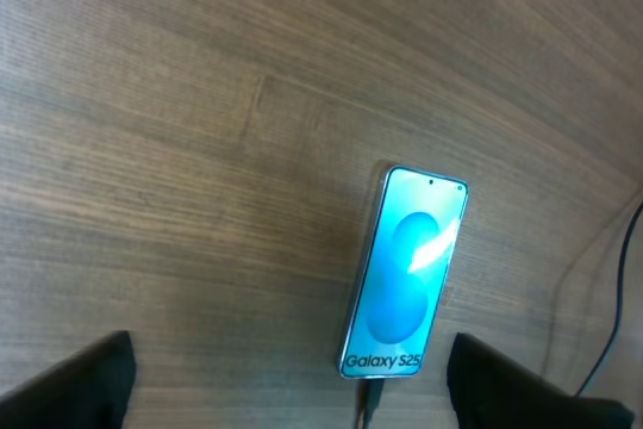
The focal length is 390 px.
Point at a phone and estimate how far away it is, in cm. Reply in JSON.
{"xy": [423, 197], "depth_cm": 25.5}
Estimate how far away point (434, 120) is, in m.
0.258
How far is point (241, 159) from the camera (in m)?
0.211
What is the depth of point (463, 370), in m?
0.087
